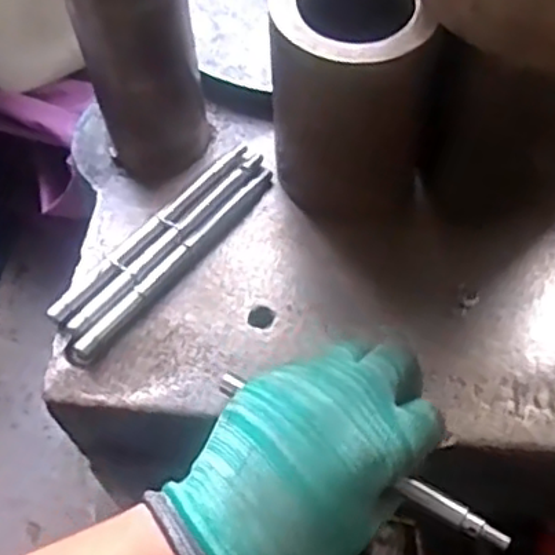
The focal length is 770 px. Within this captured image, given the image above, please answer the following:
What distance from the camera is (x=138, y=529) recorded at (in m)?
0.344

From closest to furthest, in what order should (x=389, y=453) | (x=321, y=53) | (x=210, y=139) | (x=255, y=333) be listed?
1. (x=389, y=453)
2. (x=321, y=53)
3. (x=255, y=333)
4. (x=210, y=139)

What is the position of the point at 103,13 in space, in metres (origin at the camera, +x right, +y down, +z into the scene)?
(-0.089, -0.136, 0.401)

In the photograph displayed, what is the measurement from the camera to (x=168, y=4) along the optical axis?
1.362 ft

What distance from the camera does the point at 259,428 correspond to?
35.6 centimetres

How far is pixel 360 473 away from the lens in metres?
0.332

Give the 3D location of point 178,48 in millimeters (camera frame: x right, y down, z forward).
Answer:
(-56, -130, 443)

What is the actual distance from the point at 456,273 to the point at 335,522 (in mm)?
198

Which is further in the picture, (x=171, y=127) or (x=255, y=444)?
(x=171, y=127)

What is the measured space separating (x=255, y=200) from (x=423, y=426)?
0.201m

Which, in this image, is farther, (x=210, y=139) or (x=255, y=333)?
(x=210, y=139)

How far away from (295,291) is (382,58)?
14.8cm

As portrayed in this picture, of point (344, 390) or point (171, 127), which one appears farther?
point (171, 127)

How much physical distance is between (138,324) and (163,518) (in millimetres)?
135

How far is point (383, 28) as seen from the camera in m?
0.384

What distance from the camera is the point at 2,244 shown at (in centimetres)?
96.6

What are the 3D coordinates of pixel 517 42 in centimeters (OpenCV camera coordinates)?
(10.7, -10.5, 34.0)

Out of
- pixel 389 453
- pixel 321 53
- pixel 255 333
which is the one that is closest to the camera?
pixel 389 453

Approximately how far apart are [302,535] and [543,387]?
0.171m

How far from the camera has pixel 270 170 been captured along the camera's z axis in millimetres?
500

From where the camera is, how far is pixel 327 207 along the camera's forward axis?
1.567 ft

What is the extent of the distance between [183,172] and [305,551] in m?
0.263

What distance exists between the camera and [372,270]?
1.566 ft
